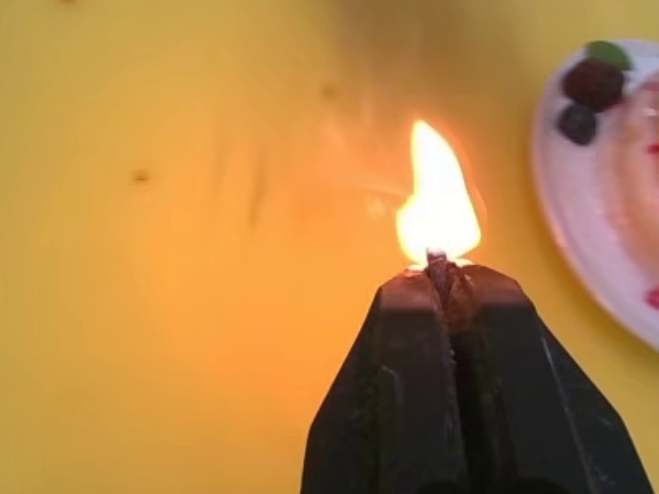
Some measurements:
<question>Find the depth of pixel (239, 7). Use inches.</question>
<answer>About 7.8 in</answer>
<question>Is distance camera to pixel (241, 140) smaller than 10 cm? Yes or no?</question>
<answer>No</answer>
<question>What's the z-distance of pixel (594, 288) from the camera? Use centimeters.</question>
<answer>About 18.8 cm</answer>
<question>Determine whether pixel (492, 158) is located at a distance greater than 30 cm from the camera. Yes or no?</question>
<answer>No</answer>
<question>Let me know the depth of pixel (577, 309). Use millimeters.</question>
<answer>About 201 mm</answer>
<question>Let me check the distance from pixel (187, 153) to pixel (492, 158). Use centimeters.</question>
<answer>About 9.9 cm</answer>
